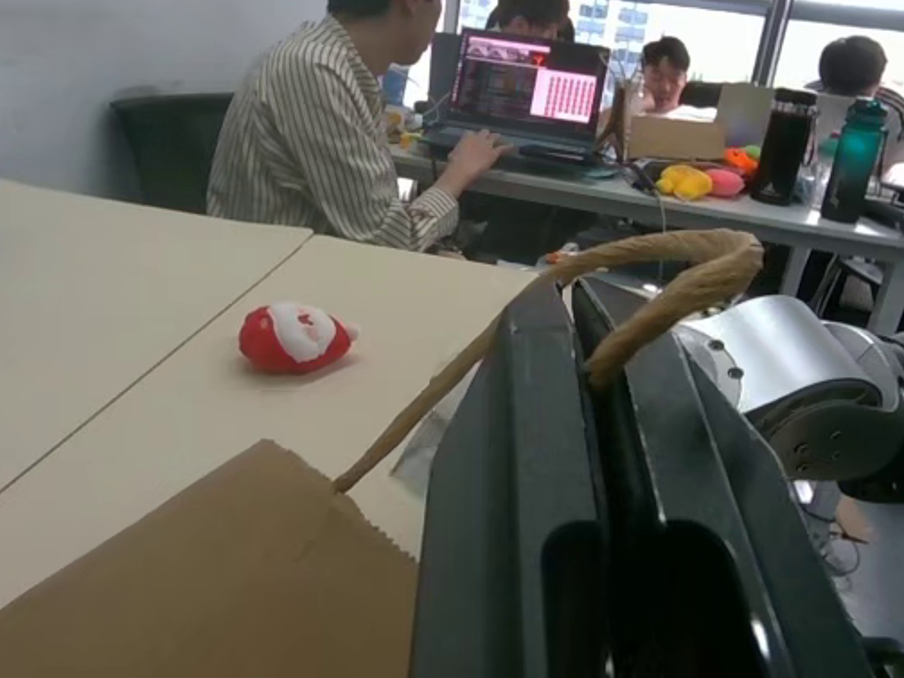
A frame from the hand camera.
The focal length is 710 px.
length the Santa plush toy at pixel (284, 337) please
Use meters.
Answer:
0.086
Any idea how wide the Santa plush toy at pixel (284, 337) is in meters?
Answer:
0.049
